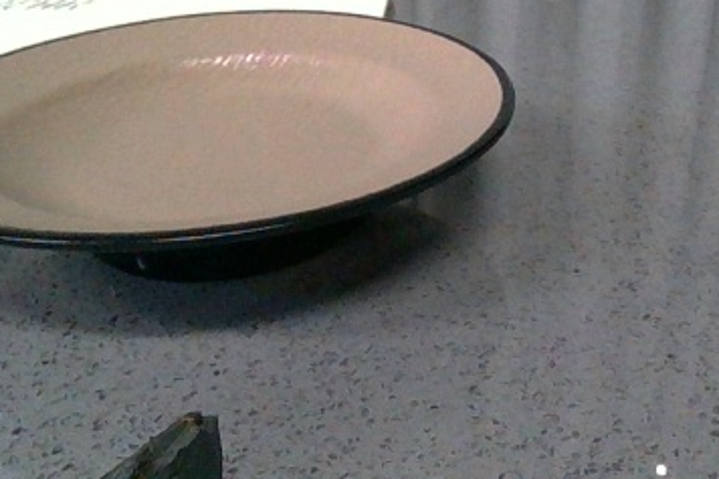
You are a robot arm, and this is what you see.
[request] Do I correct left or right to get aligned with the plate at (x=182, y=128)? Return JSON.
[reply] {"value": "left"}
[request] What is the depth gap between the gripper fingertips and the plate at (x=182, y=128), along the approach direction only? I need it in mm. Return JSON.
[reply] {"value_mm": 254}
